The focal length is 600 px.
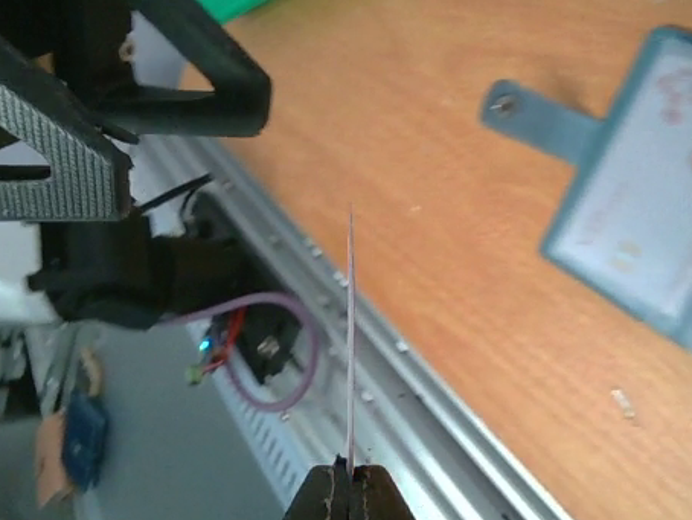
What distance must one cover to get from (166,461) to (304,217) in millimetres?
311

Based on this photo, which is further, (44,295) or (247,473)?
(247,473)

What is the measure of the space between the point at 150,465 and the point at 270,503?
23.5 cm

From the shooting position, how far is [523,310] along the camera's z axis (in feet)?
0.931

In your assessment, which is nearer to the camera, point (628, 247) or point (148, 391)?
point (628, 247)

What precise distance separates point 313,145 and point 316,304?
11.3 cm

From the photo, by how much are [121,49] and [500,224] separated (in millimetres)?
191

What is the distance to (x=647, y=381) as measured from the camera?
0.236 metres

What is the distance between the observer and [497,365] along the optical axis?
0.293 m

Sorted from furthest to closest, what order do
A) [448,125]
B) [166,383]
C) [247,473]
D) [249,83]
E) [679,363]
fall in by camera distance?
1. [166,383]
2. [247,473]
3. [448,125]
4. [679,363]
5. [249,83]

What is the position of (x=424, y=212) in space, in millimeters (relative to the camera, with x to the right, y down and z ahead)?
(44, -26, 340)

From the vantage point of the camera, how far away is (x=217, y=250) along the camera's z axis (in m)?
0.464

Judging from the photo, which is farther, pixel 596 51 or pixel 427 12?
pixel 427 12

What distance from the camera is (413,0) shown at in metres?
0.357

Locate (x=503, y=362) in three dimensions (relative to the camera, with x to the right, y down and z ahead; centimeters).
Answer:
(7.7, 5.0, 29.0)

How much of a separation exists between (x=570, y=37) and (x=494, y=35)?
0.150ft

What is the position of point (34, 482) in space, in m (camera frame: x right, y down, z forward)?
(-0.480, 0.343, 0.903)

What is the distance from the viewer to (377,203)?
14.62 inches

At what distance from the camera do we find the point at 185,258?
44.2cm

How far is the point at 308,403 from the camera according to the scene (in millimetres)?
408

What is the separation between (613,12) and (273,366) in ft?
0.995

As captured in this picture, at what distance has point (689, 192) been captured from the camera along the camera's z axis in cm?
22.0

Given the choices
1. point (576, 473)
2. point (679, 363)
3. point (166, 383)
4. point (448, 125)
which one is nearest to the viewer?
point (679, 363)
